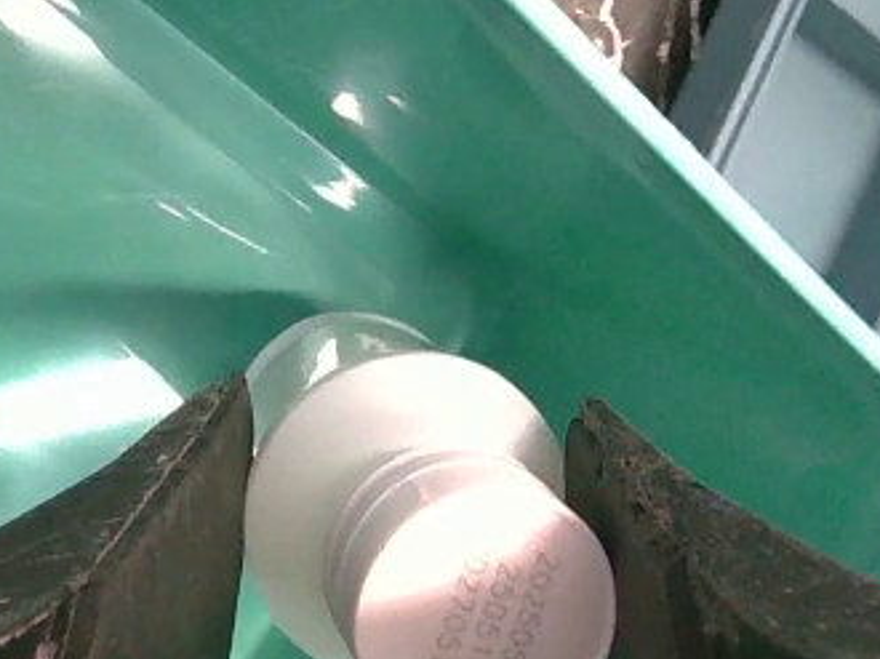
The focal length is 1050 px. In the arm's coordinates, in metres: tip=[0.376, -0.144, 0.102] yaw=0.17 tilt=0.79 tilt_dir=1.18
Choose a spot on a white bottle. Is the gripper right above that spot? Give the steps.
White bottle: at (425, 561)
Spot straight below the gripper: (408, 414)
Offset right in the image ≈ -0.022 m
Offset up in the image ≈ 0.004 m
Image right, in the arm's axes = (cos(yaw), sin(yaw)) = (cos(0.17), sin(0.17)) = (0.986, 0.169)
Image up, in the arm's axes = (-sin(yaw), cos(yaw)) = (-0.169, 0.986)
Move = offset right * image right + offset up * image up = -0.022 * (0.986, 0.169) + 0.004 * (-0.169, 0.986) = (-0.022, 0.000) m
Goal = tip + move = (0.376, -0.144) + (-0.022, 0.000) = (0.354, -0.144) m
Length of the move = sqrt((-0.022)^2 + 0.000^2) = 0.022 m
Lined up (within 0.02 m)? 0.022 >= 0.02, so no
